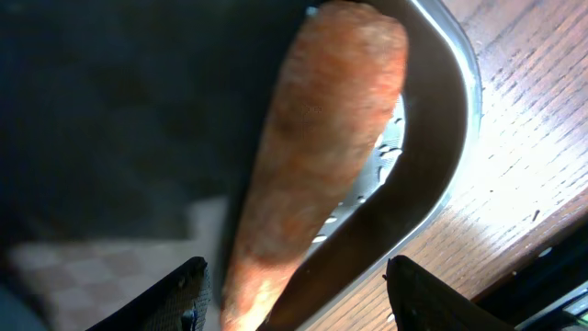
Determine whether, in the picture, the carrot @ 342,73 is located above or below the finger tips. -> above
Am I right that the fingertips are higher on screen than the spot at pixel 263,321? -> yes
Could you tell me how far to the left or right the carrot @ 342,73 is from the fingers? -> right 0.4 in
